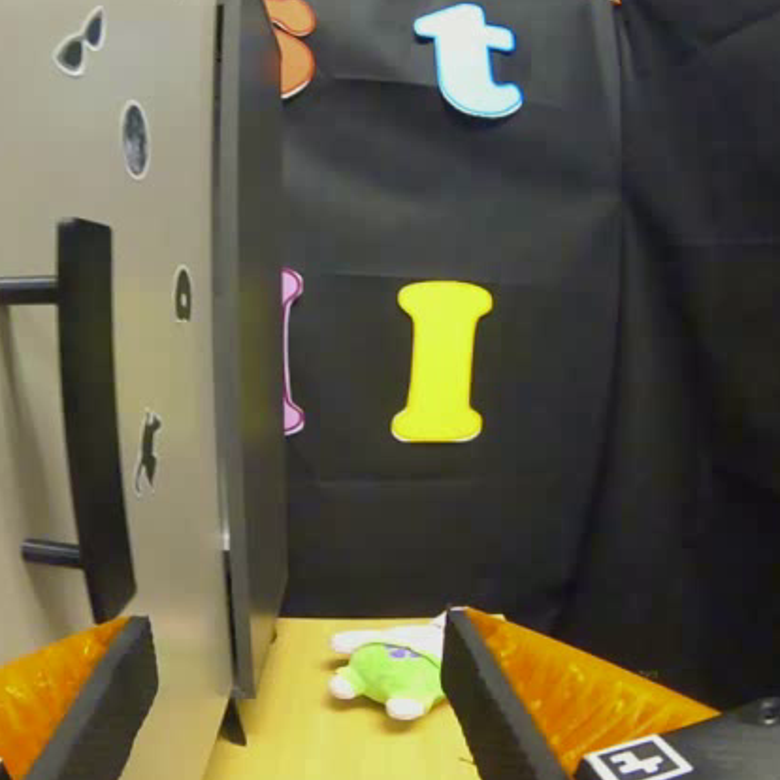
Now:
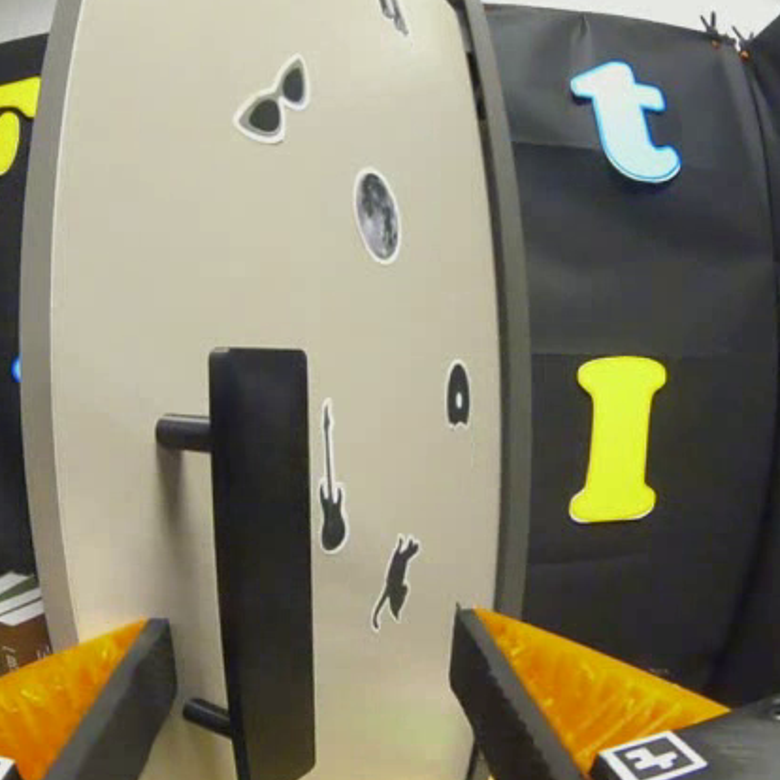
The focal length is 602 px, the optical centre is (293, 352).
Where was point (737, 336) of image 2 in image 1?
[573, 268]
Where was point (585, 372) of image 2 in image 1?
[405, 294]
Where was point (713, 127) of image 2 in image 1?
[569, 68]
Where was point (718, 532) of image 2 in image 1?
[550, 463]
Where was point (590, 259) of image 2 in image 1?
[419, 188]
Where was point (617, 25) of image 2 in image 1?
out of view
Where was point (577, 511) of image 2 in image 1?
[399, 430]
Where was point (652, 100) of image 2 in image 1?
[501, 41]
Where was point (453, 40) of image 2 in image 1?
out of view
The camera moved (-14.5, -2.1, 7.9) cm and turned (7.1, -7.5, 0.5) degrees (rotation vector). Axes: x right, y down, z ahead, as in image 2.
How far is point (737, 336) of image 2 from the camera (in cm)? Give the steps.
Same point in image 1: (573, 268)
Lens distortion: too large to triangulate
Depth ~ 82.8 cm
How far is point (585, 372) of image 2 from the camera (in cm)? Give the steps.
Same point in image 1: (405, 294)
Lens distortion: too large to triangulate
Depth ~ 85.6 cm
